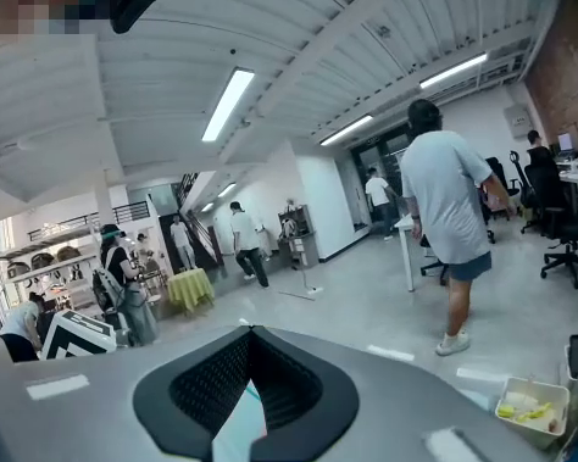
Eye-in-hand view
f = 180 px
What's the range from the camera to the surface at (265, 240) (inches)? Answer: Its depth is about 189.2 in.
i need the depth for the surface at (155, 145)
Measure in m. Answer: Looks like 2.355 m.
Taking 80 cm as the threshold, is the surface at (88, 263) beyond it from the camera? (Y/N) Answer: Y.
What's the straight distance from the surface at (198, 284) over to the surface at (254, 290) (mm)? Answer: Roughly 1084 mm in a straight line.
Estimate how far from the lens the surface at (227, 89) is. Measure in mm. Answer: The depth is 1465 mm.
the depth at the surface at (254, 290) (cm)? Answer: 320.3 cm.
